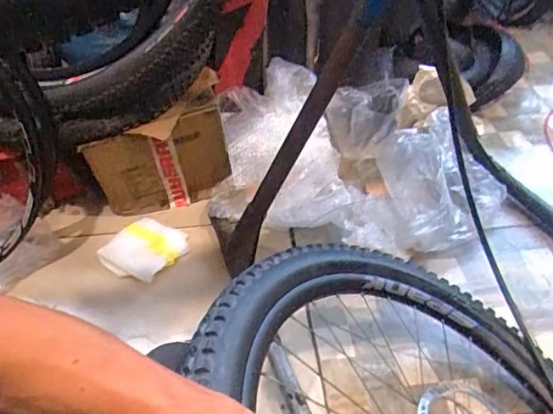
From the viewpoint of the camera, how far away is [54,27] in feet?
1.430

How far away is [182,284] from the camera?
103.6 cm

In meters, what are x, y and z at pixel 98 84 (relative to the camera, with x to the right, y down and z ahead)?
(-0.328, -0.227, 0.922)

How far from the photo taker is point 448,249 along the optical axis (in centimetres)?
105.0

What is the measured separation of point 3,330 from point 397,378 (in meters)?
0.695

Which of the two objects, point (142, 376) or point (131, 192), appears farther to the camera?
point (131, 192)

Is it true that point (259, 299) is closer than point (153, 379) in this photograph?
No

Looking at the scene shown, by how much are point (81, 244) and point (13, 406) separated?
2.613 feet

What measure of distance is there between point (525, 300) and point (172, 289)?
2.309 feet

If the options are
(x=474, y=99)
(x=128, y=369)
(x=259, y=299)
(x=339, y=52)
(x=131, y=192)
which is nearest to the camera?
(x=128, y=369)

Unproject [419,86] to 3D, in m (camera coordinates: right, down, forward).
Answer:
(0.349, -0.295, 1.218)

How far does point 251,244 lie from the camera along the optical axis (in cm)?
102.4

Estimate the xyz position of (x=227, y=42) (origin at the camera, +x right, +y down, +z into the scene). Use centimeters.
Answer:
(-12.4, -41.9, 127.2)

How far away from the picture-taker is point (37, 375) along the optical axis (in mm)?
337

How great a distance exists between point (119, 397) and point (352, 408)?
1.769 feet

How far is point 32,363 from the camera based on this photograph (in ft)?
1.104

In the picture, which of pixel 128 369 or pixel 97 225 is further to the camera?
pixel 97 225

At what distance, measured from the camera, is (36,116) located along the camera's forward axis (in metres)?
0.955

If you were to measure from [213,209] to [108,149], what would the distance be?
26.1 cm

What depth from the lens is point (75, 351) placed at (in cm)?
35.4

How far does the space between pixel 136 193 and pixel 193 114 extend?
0.810ft

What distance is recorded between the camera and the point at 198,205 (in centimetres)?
117.3

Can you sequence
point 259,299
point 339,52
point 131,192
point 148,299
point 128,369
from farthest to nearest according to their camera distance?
point 131,192, point 148,299, point 339,52, point 259,299, point 128,369
